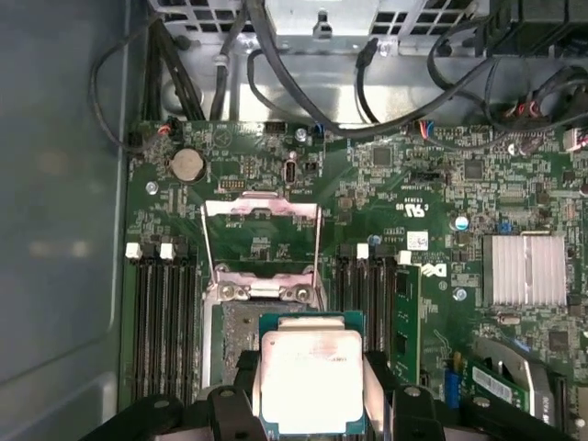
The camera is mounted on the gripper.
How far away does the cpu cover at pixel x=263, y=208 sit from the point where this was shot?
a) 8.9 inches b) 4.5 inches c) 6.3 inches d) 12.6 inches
a)

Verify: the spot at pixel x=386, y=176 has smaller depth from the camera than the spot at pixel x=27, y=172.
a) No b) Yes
a)

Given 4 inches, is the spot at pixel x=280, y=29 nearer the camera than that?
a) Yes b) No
b)

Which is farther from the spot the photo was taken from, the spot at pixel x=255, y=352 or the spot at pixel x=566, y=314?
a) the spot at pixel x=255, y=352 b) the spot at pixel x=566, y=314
b)

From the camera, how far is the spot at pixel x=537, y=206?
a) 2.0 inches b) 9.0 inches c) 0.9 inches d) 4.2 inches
b)

